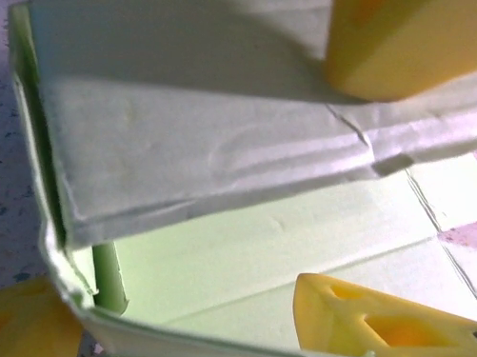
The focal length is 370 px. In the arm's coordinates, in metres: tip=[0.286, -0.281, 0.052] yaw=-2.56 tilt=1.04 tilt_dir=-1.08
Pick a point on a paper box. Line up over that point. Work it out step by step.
Paper box: pixel (188, 129)
Going straight down, the gripper lands at: (188, 293)
Gap right in the image ≈ -0.009 m
Gap up in the image ≈ 0.010 m
Image right, in the arm's axes = (cos(yaw), sin(yaw)) = (cos(-2.56), sin(-2.56)) = (-0.836, -0.549)
Image up, in the arm's axes = (-sin(yaw), cos(yaw)) = (0.549, -0.836)
Move = gap right * image right + gap up * image up = -0.009 * (-0.836, -0.549) + 0.010 * (0.549, -0.836) = (0.013, -0.003) m
New position = tip + move = (0.286, -0.281) + (0.013, -0.003) = (0.299, -0.284) m
Length of the move = sqrt(0.013^2 + (-0.003)^2) = 0.013 m
Lined up before moving (within 0.02 m)? 0.013 < 0.02, so yes
